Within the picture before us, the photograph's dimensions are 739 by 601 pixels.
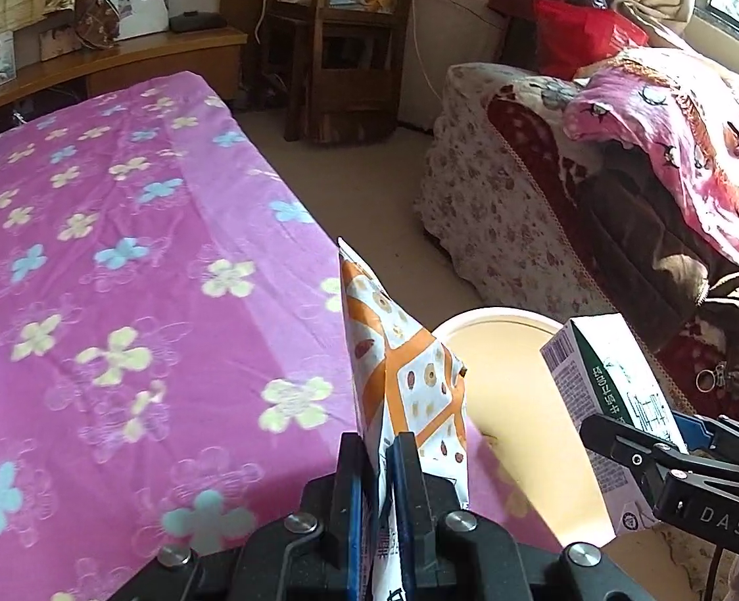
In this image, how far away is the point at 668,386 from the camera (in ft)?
1.629

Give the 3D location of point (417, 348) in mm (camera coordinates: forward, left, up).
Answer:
(135, -16, -16)

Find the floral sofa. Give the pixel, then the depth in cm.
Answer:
[504,206], 76.5 cm

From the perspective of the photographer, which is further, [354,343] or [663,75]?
[663,75]

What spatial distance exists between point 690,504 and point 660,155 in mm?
554

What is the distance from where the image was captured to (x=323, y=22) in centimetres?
108.6

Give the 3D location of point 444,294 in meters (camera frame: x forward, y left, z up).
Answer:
(0.947, -0.176, 0.016)

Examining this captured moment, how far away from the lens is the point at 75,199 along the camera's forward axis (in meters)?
0.308

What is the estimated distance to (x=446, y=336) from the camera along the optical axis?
0.381m

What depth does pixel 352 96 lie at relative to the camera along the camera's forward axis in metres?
1.273

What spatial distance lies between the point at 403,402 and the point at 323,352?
12.4cm

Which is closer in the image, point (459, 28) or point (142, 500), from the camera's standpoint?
point (142, 500)

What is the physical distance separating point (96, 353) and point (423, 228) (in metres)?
0.991

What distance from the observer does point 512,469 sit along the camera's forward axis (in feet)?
1.739

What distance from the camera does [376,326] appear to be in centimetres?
12.0

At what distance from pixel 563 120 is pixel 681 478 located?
61.4 cm

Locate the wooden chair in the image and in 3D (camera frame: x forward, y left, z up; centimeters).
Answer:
[353,22], at (113.6, 5.5, 95.3)

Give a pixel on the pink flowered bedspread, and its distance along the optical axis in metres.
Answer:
(110, 258), 0.261 metres

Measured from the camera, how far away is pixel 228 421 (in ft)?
0.645

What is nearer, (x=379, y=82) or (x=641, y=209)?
(x=641, y=209)
